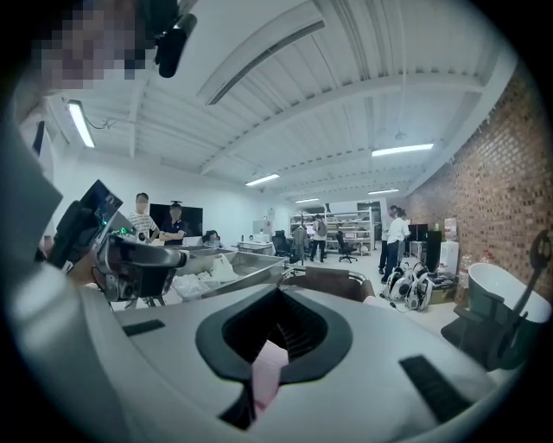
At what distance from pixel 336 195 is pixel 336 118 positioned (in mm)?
3833

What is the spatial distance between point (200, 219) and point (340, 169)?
4168mm

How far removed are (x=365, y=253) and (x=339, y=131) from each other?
466.3cm

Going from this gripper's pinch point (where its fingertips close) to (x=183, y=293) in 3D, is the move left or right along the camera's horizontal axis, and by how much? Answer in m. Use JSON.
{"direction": "left", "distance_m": 0.201}

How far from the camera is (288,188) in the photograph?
17.311 ft

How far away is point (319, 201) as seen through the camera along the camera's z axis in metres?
5.434

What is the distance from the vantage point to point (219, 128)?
6.293 ft

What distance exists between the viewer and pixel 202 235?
3.380 meters

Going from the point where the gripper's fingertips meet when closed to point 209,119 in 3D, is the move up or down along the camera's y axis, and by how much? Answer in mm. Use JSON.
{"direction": "up", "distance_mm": 1640}

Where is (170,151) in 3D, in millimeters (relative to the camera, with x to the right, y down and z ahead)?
(-2427, -1502, 2282)

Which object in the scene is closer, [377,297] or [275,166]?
[377,297]

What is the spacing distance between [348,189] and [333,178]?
1.116 metres

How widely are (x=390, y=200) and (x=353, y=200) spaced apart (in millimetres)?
1665

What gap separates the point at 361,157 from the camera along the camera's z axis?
247.3cm

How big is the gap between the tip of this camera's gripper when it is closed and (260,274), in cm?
32.2

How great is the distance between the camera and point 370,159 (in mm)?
2767

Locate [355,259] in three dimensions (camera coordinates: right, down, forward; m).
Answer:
(2.698, 1.426, 3.958)

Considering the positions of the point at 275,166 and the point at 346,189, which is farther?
the point at 346,189

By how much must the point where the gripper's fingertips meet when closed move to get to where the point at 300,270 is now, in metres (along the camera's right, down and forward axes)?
(0.105, 0.169, 0.413)

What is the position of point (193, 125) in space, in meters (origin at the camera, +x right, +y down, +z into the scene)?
(-1.446, -1.583, 1.730)

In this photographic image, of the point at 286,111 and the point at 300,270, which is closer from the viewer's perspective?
the point at 300,270

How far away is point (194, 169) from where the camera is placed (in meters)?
3.280

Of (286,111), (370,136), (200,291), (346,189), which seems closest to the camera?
(200,291)

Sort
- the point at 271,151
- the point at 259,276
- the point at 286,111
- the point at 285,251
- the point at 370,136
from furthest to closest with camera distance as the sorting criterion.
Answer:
the point at 285,251
the point at 271,151
the point at 370,136
the point at 286,111
the point at 259,276

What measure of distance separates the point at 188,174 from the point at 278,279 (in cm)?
399.5

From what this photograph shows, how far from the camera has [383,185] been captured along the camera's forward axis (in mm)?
4138

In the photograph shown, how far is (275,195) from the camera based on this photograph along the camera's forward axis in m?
5.823
